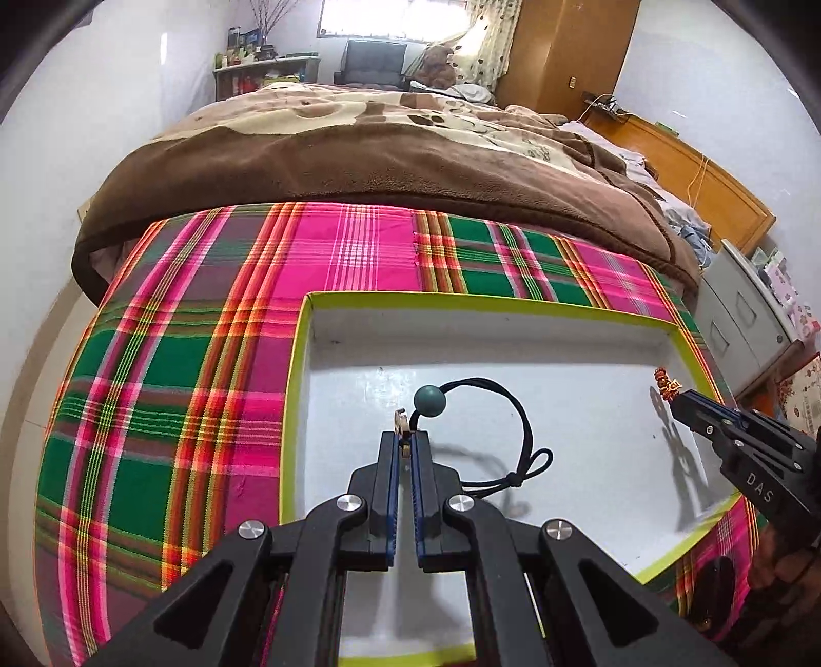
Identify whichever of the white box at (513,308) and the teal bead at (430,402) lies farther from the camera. white box
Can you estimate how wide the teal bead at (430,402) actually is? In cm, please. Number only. 1.4
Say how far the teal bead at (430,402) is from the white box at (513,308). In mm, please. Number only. 74
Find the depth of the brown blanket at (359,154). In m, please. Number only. 0.496
